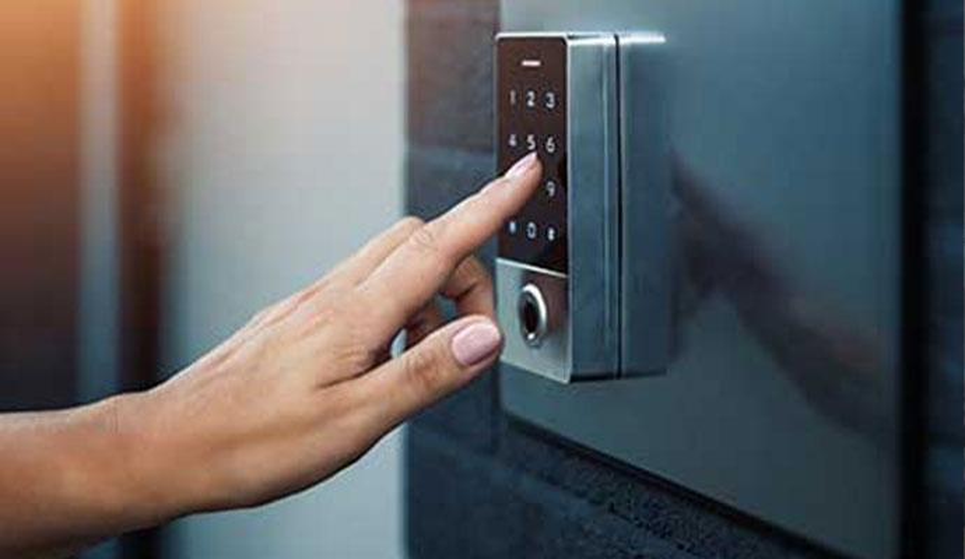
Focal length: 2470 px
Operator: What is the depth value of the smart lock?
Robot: 102.5 cm.
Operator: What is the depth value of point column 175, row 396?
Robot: 101.9 cm.
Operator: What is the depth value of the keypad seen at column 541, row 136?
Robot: 104.4 cm.
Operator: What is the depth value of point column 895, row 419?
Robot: 92.4 cm.
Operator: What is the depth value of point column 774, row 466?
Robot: 98.5 cm.
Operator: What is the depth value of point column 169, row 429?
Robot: 100.6 cm.
